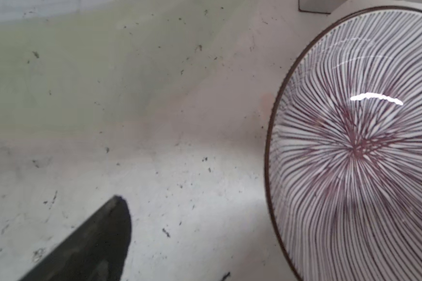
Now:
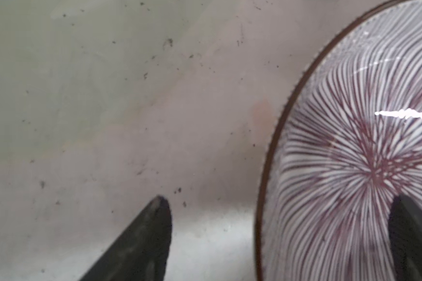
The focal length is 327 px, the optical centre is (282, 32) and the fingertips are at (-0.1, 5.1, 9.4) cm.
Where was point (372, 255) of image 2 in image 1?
[354, 210]
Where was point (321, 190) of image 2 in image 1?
[313, 159]
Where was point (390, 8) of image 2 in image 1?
[355, 18]
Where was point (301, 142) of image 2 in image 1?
[295, 118]
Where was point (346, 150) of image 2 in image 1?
[333, 130]
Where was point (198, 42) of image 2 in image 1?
[220, 47]
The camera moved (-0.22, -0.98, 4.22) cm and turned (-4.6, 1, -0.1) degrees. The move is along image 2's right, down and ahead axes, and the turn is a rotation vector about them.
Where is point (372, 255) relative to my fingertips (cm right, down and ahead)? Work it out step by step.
In image 1: (354, 210)
Lens distortion: small
With the camera's turn undone = (354, 210) rotated by (4.6, -1, 0.1) degrees = (345, 177)
Shift in y = 177 - 255 = -78 px
Pixels from centre = 177 - 32 = 145 px
Depth = (focal length · move down - pixels from centre · move ahead) / shift = (327 · (-0.98) - 145 · 4.22) / (-78) = (-320.46 - 611.9) / (-78) = -932.36 / (-78) = 12.0 cm
Right of the camera ≈ 3.3 cm
Down from the camera ≈ 7.7 cm
From the fingertips = (right, down, depth) - fingertips = (3.3, 7.7, 12.0) - (-0.1, 5.1, 9.4) = (3.4, 2.6, 2.6) cm
Between the fingers? no
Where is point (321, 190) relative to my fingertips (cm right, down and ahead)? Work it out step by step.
In image 1: (313, 159)
Lens distortion: small
With the camera's turn undone = (313, 159) rotated by (4.6, -1, 0.1) degrees = (306, 130)
Shift in y = 130 - 190 = -60 px
Pixels from centre = 130 - 32 = 98 px
Depth = (focal length · move down - pixels from centre · move ahead) / shift = (327 · (-0.98) - 98 · 4.22) / (-60) = (-320.46 - 413.56) / (-60) = -734.02 / (-60) = 12.2 cm
Right of the camera ≈ 1.4 cm
Down from the camera ≈ 5.5 cm
From the fingertips = (right, down, depth) - fingertips = (1.4, 5.5, 12.2) - (-0.1, 5.1, 9.4) = (1.5, 0.4, 2.8) cm
Between the fingers? no
